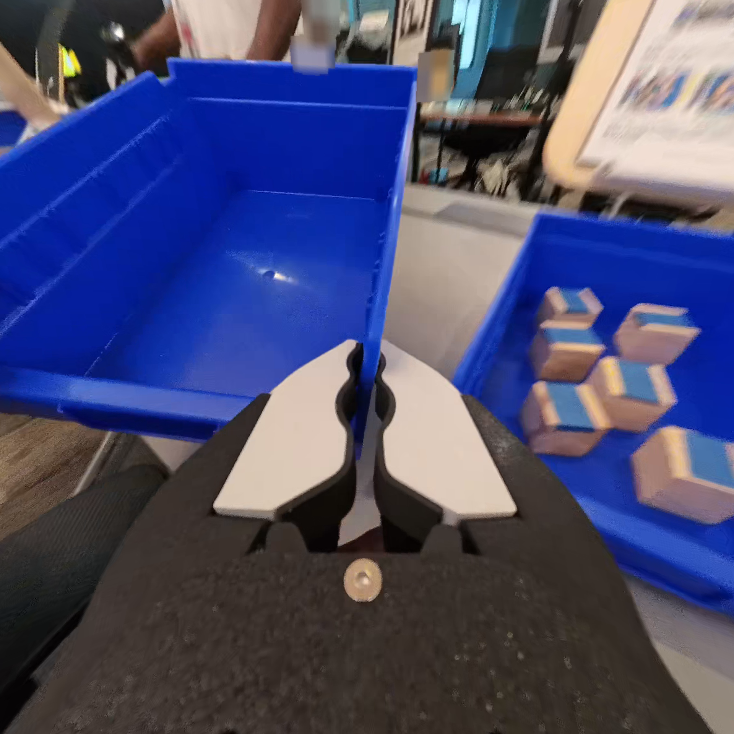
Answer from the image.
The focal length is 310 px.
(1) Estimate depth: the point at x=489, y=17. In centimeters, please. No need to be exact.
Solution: 419 centimetres
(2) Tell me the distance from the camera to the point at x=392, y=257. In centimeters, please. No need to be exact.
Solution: 13 centimetres
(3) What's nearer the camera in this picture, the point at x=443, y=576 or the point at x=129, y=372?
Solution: the point at x=443, y=576
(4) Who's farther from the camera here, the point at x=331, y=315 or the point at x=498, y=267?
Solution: the point at x=498, y=267
